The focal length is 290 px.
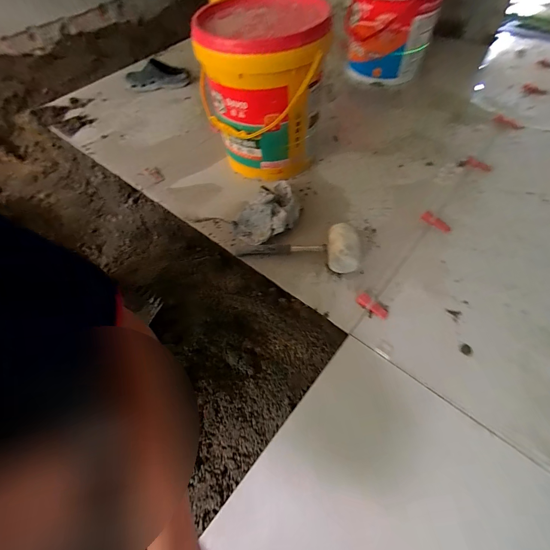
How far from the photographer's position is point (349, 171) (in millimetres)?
835

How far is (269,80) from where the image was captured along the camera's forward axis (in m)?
0.625

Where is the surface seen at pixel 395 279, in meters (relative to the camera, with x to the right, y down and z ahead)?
(0.267, 0.009, 0.647)

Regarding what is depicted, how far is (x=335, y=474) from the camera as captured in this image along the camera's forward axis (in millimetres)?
493

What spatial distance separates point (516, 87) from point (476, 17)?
480mm

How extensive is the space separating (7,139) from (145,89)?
1.762ft

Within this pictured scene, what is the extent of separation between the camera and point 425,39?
3.372 feet

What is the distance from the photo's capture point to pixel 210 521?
44.1 centimetres

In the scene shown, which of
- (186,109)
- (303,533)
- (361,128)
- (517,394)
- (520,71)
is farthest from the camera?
(520,71)

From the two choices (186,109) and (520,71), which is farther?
(520,71)

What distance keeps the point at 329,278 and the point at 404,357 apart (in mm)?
222

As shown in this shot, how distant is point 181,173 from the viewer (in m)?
0.899

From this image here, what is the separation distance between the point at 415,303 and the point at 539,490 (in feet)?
1.085

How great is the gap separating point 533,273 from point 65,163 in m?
1.415

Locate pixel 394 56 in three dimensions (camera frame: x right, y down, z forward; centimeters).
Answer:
(43.1, -78.7, 105.5)

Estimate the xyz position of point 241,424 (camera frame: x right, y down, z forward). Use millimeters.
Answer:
(-59, 261, 512)

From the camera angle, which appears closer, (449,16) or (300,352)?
(300,352)

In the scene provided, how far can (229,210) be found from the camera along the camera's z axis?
0.780 metres

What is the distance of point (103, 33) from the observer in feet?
4.549

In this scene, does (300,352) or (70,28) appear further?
(70,28)

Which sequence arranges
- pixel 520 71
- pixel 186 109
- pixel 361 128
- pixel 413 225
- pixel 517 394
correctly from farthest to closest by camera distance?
pixel 520 71, pixel 186 109, pixel 361 128, pixel 413 225, pixel 517 394

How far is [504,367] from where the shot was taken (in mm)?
534

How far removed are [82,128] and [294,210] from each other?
849 millimetres
